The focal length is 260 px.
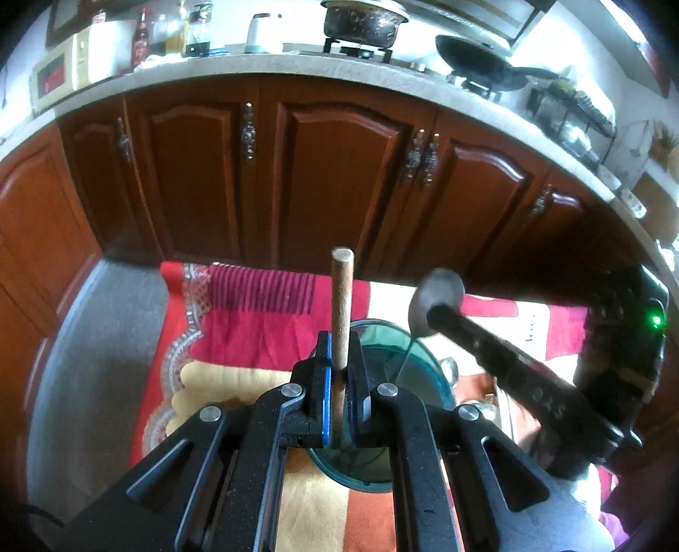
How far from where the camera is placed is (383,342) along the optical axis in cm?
19.4

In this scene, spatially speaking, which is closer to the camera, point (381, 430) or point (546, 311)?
point (381, 430)

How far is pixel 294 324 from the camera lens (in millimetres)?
302

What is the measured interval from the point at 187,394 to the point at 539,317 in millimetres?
533

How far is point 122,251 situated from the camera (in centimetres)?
82.9

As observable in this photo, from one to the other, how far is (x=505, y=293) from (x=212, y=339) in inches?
42.05

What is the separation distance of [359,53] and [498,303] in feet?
2.442

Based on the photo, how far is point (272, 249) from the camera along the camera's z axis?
0.817m

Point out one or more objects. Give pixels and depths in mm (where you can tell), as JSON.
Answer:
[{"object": "teal cup", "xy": [369, 467]}, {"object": "wooden stick", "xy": [341, 306]}, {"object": "patterned cloth", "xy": [254, 331], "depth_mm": 301}, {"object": "pot", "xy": [361, 18]}, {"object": "spoon bowl", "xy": [436, 286], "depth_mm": 158}]

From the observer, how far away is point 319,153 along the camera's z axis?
1.876 feet

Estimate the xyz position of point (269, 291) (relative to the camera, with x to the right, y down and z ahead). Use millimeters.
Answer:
(-78, 15, 304)

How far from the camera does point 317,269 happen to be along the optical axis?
34.62 inches

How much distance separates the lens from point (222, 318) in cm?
30.7

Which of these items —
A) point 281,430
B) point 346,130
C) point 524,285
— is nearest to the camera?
point 281,430

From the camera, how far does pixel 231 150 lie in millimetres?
560

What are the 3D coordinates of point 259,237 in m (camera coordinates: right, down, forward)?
(-0.236, -0.125, 0.781)

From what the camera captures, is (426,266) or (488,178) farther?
(426,266)

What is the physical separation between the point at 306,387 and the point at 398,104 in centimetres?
58.3
